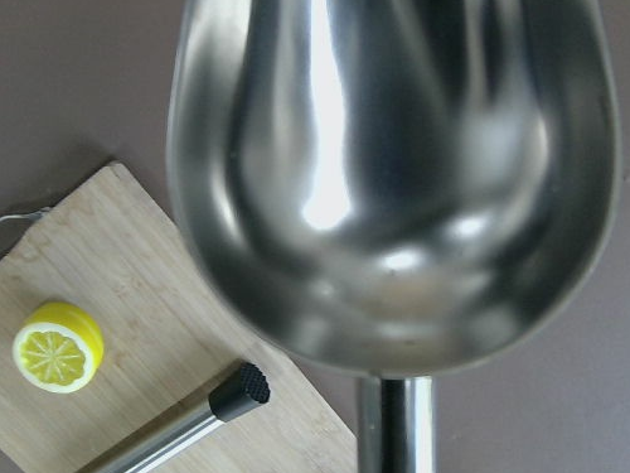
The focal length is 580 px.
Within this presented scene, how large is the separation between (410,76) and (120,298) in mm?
337

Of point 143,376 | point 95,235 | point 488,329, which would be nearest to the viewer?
point 488,329

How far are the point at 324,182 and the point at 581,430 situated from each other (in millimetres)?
397

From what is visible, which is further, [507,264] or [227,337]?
[227,337]

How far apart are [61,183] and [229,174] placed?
1.030 ft

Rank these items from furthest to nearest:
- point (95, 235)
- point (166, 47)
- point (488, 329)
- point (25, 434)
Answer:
point (25, 434) > point (95, 235) > point (166, 47) > point (488, 329)

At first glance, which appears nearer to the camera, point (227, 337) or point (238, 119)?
point (238, 119)

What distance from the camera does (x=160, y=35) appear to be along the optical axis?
37.4 cm

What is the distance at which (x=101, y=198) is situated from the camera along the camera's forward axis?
1.299ft

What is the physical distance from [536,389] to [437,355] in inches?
13.59

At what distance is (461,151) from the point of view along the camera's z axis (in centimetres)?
13.7

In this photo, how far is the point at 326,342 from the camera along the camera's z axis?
0.433 feet

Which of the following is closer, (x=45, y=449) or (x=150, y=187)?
(x=150, y=187)

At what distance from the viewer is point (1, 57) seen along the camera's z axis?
0.389 metres

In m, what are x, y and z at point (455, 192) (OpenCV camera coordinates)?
(0.033, -0.010, 0.136)

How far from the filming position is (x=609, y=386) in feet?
1.397

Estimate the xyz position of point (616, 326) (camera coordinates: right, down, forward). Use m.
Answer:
(0.216, 0.064, 0.409)

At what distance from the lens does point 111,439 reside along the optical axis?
46.5cm

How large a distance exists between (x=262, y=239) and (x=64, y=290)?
32.8cm

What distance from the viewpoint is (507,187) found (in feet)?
0.453

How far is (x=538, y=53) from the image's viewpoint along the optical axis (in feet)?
0.477

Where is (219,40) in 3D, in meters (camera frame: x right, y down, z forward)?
(-0.023, -0.048, 0.143)
